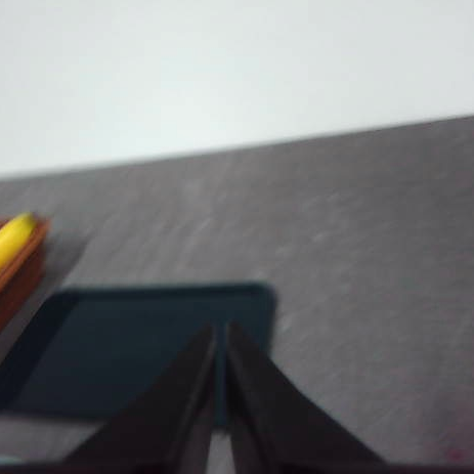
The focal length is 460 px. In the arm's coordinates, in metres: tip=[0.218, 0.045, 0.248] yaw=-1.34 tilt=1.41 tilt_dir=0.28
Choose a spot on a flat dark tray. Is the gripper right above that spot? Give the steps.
Flat dark tray: at (137, 345)
Going straight down, the gripper lands: below the picture
Error right in the picture ≈ -0.138 m
Error up in the picture ≈ 0.233 m
Picture right, in the arm's axes = (cos(yaw), sin(yaw)) = (cos(-1.34), sin(-1.34)) = (0.229, -0.973)
Picture up, in the arm's axes = (-sin(yaw), cos(yaw)) = (0.973, 0.229)
Move = error right × picture right + error up × picture up = -0.138 × (0.229, -0.973) + 0.233 × (0.973, 0.229) = (0.195, 0.188) m
New position = tip + move = (0.218, 0.045) + (0.195, 0.188) = (0.413, 0.233) m
Distance to move = √(0.195² + 0.188²) = 0.271 m
Lined up (within 0.02 m)? 0.271 ≥ 0.02, so no
